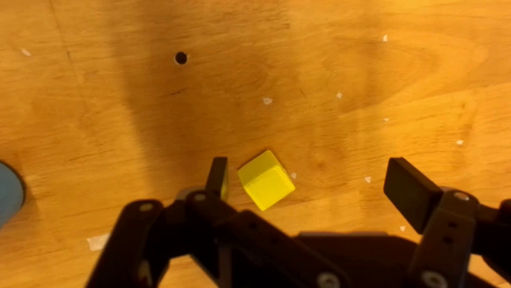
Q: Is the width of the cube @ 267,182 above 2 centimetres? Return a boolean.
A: True
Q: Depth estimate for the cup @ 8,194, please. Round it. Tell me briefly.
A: It's roughly 22 centimetres from the lens.
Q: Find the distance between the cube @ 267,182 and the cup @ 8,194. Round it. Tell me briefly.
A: Estimated: 20 centimetres.
